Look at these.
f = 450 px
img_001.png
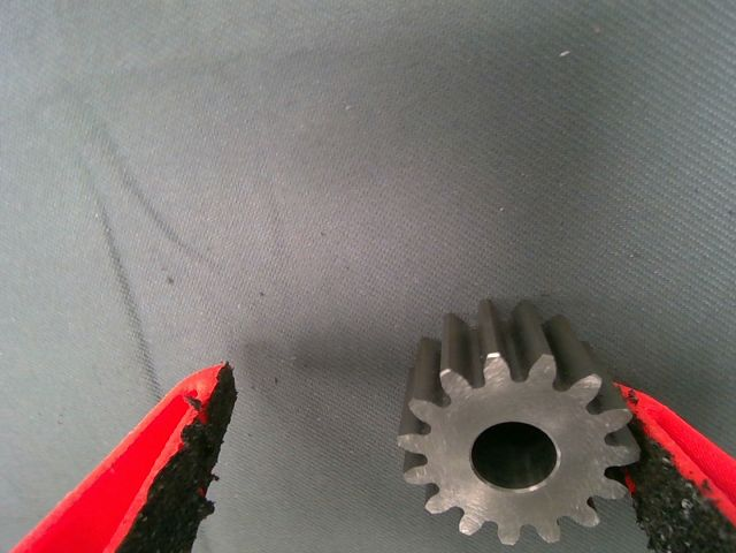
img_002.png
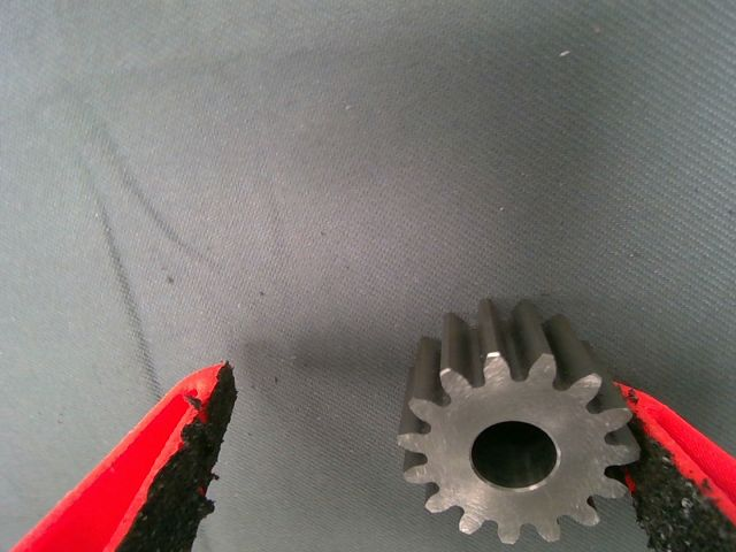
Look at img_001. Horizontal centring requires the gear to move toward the left.
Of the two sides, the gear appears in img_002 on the right.
